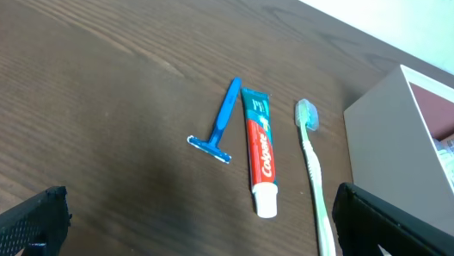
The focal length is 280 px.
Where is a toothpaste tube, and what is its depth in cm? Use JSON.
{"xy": [255, 99], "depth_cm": 31.9}
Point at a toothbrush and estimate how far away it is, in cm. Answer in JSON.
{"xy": [307, 121], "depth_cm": 32.2}
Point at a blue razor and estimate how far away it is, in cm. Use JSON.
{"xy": [207, 146], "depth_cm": 26.1}
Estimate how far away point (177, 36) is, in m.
0.357
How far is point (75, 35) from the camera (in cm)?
30.0
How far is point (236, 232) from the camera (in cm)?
22.5
